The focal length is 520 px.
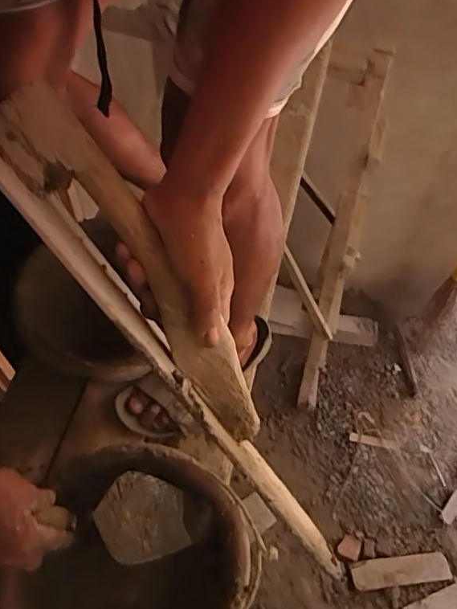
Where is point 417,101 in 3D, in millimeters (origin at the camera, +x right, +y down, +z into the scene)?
(746, -803, 2017)

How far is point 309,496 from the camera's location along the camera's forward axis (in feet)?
9.037

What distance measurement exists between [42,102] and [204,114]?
11.5cm

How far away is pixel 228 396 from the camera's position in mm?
412

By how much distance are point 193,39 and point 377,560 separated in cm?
272.0

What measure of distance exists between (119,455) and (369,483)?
2438 millimetres

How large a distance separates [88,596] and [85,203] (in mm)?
1338

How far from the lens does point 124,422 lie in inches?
30.12

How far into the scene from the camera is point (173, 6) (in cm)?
150.4

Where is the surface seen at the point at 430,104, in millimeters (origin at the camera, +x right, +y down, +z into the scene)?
(803, -792, 2022)

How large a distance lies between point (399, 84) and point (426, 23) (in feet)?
0.728

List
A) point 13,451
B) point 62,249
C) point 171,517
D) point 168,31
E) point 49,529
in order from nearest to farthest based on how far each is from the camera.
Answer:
point 62,249 → point 49,529 → point 171,517 → point 13,451 → point 168,31

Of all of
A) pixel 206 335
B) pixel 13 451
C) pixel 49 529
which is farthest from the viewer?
pixel 13 451

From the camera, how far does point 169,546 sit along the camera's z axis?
1.856ft

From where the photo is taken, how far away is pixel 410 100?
2021mm

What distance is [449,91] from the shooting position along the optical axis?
198.0 cm

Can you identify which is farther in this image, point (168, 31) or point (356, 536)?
point (356, 536)

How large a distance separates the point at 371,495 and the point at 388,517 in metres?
0.128

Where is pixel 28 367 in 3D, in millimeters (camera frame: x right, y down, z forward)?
(-320, 101, 833)

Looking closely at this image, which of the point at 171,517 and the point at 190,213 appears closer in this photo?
the point at 190,213

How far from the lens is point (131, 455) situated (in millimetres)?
602

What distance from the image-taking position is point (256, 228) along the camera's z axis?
501mm
